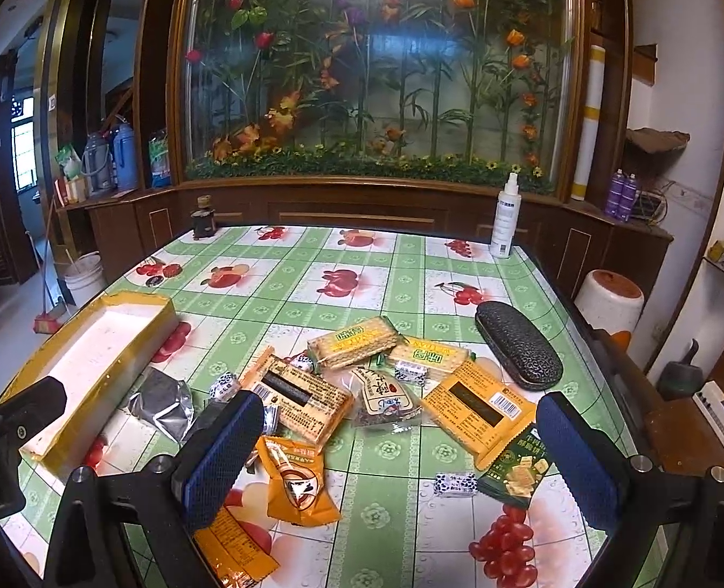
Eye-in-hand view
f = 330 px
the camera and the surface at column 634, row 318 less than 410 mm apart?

no

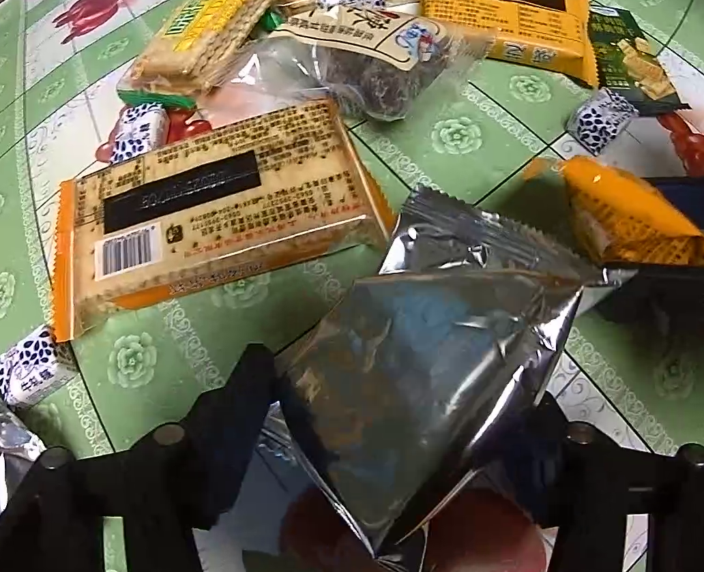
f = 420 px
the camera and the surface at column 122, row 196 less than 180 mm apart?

yes

